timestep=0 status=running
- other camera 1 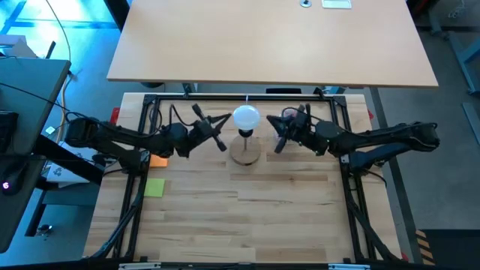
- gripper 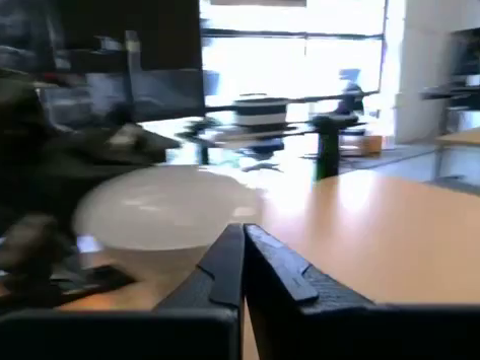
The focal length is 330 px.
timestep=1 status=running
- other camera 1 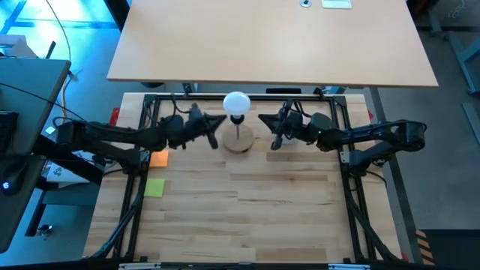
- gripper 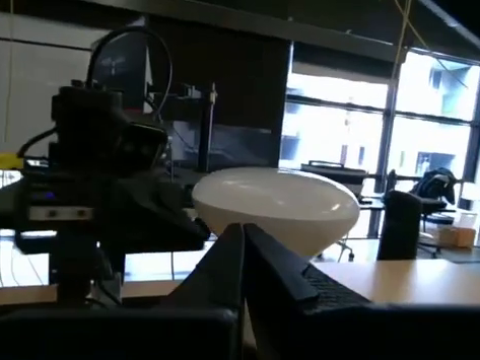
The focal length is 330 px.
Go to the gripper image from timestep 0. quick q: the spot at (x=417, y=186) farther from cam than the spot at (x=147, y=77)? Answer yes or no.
No.
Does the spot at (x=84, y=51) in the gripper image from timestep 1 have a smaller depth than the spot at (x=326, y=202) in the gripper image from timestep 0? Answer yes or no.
No.
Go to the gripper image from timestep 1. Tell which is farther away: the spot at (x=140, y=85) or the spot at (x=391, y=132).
The spot at (x=391, y=132).
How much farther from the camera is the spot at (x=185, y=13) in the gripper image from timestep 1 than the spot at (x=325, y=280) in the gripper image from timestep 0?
286.3 cm.
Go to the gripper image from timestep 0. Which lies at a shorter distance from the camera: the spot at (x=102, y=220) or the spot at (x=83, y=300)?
The spot at (x=102, y=220).
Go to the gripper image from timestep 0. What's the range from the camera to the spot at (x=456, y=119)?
297.2 cm.
